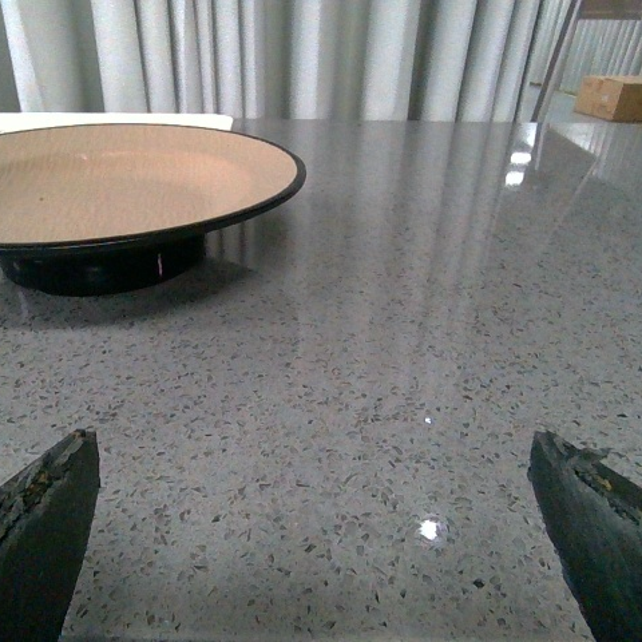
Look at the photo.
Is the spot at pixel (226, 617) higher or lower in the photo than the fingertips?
Lower.

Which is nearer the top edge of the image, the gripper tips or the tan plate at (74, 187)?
The tan plate at (74, 187).

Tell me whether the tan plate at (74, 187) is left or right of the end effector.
Left.

